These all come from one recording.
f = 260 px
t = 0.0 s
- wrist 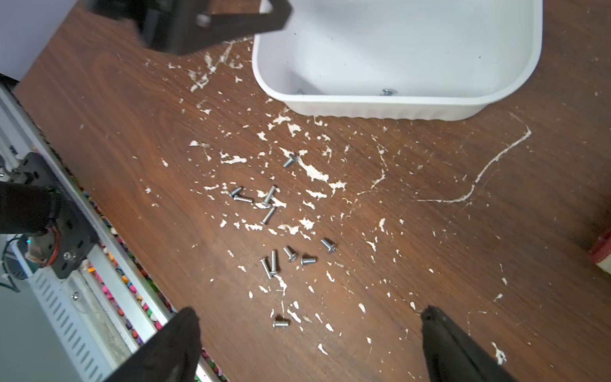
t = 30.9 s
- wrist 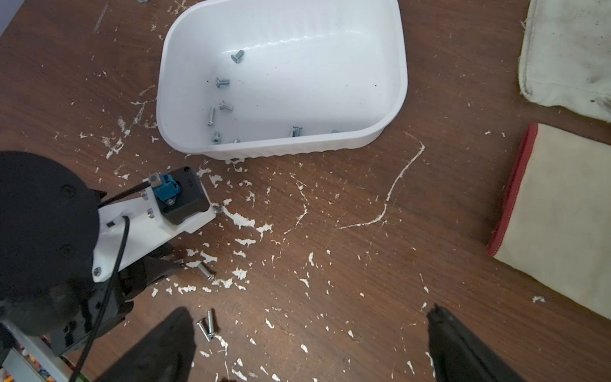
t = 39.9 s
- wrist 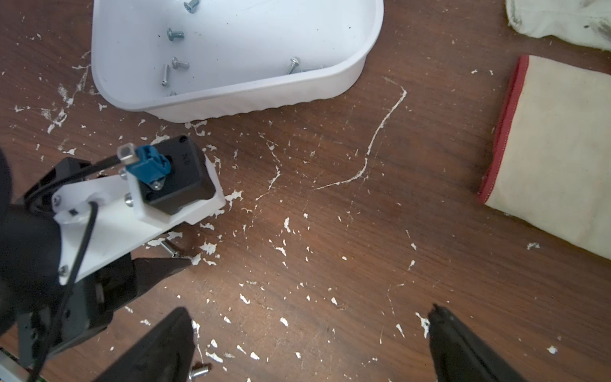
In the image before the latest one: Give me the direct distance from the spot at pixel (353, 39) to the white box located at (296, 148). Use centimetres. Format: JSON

{"estimate_cm": 15.3}

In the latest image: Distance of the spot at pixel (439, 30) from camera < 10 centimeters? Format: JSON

{"estimate": false}

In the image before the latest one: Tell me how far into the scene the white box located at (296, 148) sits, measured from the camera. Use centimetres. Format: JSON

{"estimate_cm": 25.2}

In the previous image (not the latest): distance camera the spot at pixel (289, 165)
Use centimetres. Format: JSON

{"estimate_cm": 29.6}

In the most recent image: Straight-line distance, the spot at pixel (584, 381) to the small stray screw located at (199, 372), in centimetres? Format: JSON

{"estimate_cm": 30.4}

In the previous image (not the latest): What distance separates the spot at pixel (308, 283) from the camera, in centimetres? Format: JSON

{"estimate_cm": 27.3}

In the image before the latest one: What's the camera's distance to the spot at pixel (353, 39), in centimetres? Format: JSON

{"estimate_cm": 30.2}

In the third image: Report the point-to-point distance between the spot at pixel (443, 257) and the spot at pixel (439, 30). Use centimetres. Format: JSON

{"estimate_cm": 19.6}

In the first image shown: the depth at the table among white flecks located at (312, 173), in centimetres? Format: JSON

{"estimate_cm": 29.4}

